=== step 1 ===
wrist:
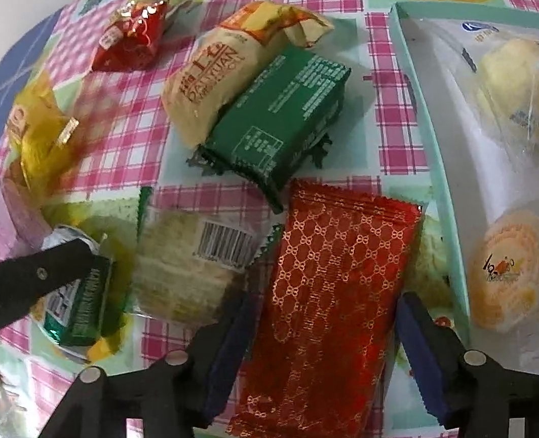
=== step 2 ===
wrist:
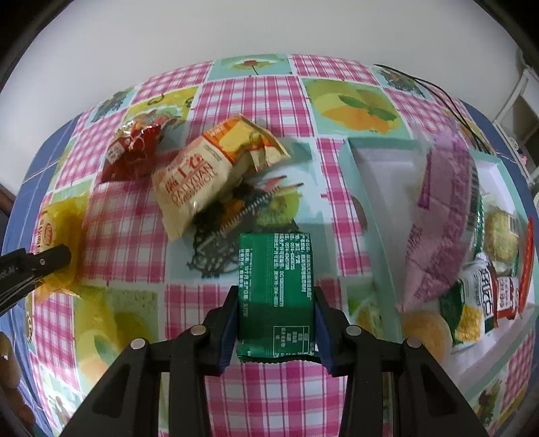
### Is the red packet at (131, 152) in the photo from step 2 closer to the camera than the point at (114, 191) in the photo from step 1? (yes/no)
yes

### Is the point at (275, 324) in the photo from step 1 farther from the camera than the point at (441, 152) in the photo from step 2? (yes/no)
yes

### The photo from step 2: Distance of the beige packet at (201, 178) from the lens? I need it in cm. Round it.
12 centimetres

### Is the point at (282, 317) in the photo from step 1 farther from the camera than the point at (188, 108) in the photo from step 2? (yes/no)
no

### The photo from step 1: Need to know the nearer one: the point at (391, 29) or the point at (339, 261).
the point at (339, 261)

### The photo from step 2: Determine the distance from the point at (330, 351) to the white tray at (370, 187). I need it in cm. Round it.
13 centimetres

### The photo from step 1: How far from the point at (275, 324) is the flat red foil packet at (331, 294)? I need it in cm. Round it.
3 centimetres

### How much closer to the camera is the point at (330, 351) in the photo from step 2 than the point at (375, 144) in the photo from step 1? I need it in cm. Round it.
8 centimetres

